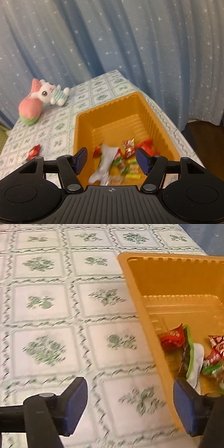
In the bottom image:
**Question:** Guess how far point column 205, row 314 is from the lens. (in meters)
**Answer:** approx. 0.421 m

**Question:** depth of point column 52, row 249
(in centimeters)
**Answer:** approx. 47.1 cm

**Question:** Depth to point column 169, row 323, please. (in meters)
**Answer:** approx. 0.398 m

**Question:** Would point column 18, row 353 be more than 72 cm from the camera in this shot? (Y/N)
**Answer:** N

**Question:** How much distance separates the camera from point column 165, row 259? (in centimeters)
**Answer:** approx. 39.9 cm

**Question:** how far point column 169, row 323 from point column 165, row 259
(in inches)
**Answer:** approx. 3.8 in

